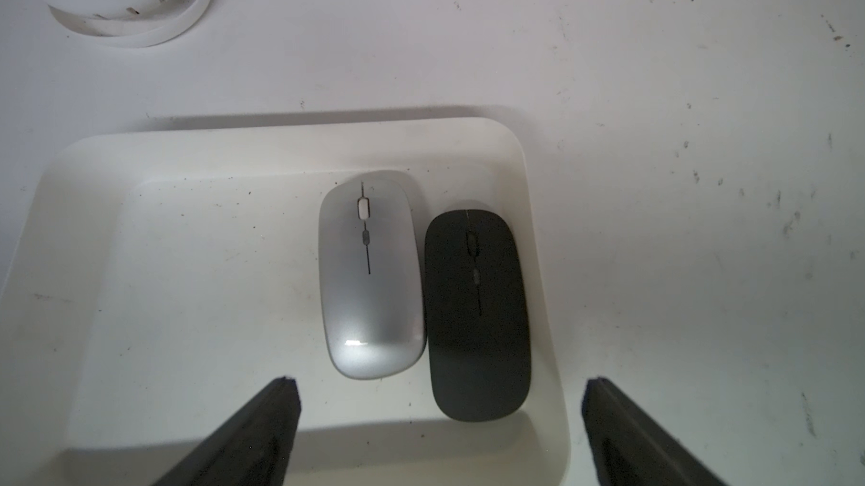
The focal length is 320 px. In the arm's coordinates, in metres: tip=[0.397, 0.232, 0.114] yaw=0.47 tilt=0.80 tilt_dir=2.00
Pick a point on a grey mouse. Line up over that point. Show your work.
Grey mouse: pixel (368, 248)
Spot straight below the gripper: (432, 367)
Gap right in the picture ≈ -0.038 m
Gap up in the picture ≈ 0.058 m
Picture right, in the arm's axes = (cos(yaw), sin(yaw)) = (cos(0.47), sin(0.47)) = (0.892, 0.453)
Picture up, in the arm's axes = (-sin(yaw), cos(yaw)) = (-0.453, 0.892)
Move = gap right × picture right + gap up × picture up = -0.038 × (0.892, 0.453) + 0.058 × (-0.453, 0.892) = (-0.060, 0.035) m
Goal = tip + move = (0.397, 0.232) + (-0.060, 0.035) = (0.337, 0.267) m
Length of the move = √((-0.060)² + 0.035²) = 0.069 m
Lined up before the move (within 0.02 m)? 0.069 ≥ 0.02, so no
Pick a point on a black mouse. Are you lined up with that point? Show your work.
Black mouse: pixel (476, 316)
Spot straight below the gripper: (432, 367)
Gap right in the picture ≈ 0.024 m
Gap up in the picture ≈ 0.025 m
Picture right, in the arm's axes = (cos(yaw), sin(yaw)) = (cos(0.47), sin(0.47)) = (0.892, 0.453)
Picture up, in the arm's axes = (-sin(yaw), cos(yaw)) = (-0.453, 0.892)
Move = gap right × picture right + gap up × picture up = 0.024 × (0.892, 0.453) + 0.025 × (-0.453, 0.892) = (0.010, 0.033) m
Goal = tip + move = (0.397, 0.232) + (0.010, 0.033) = (0.407, 0.265) m
Length of the move = √(0.010² + 0.033²) = 0.034 m
Lined up (within 0.02 m)? 0.034 ≥ 0.02, so no
